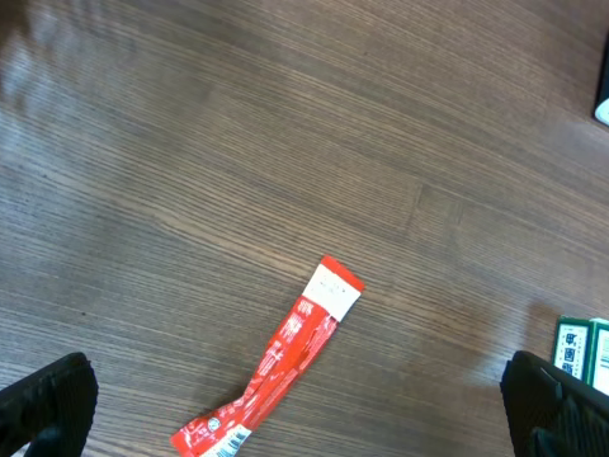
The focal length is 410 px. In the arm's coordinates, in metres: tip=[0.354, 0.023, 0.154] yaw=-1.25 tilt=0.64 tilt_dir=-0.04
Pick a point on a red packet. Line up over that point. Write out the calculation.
Red packet: pixel (215, 433)
Going straight down, the gripper lands at: (229, 319)
Error right in the image ≈ -0.007 m
Error up in the image ≈ -0.065 m
Image right, in the arm's axes = (cos(yaw), sin(yaw)) = (cos(-1.25), sin(-1.25)) = (0.315, -0.949)
Image up, in the arm's axes = (-sin(yaw), cos(yaw)) = (0.949, 0.315)
Move = error right × image right + error up × image up = -0.007 × (0.315, -0.949) + (-0.065) × (0.949, 0.315) = (-0.064, -0.014) m
Target = tip + move = (0.354, 0.023) + (-0.064, -0.014) = (0.290, 0.009) m
Distance to move = √((-0.064)² + (-0.014)²) = 0.066 m
Already lined up (within 0.02 m)? 0.066 ≥ 0.02, so no
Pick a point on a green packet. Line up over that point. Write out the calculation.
Green packet: pixel (586, 340)
Going straight down, the gripper lands at: (229, 319)
Error right in the image ≈ 0.253 m
Error up in the image ≈ -0.017 m
Image right, in the arm's axes = (cos(yaw), sin(yaw)) = (cos(-1.25), sin(-1.25)) = (0.315, -0.949)
Image up, in the arm's axes = (-sin(yaw), cos(yaw)) = (0.949, 0.315)
Move = error right × image right + error up × image up = 0.253 × (0.315, -0.949) + (-0.017) × (0.949, 0.315) = (0.064, -0.245) m
Target = tip + move = (0.354, 0.023) + (0.064, -0.245) = (0.418, -0.222) m
Distance to move = √(0.064² + (-0.245)²) = 0.253 m
Already lined up (within 0.02 m)? 0.253 ≥ 0.02, so no
